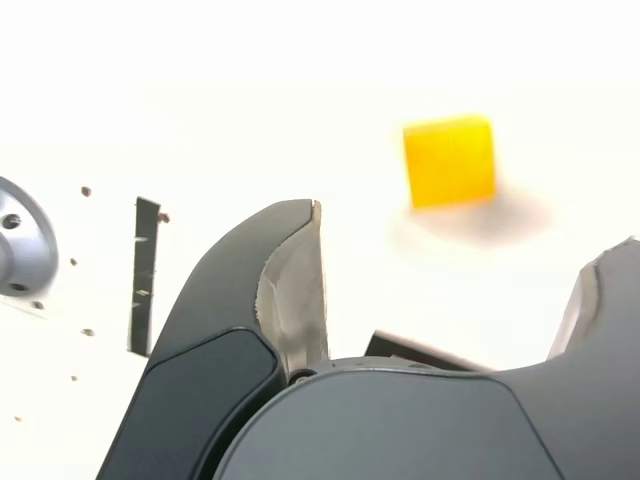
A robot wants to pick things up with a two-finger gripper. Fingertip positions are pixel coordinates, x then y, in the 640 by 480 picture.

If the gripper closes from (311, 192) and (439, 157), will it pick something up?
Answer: No

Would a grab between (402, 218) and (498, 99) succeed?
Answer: Yes

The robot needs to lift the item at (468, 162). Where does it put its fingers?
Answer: [[384, 173], [512, 153]]

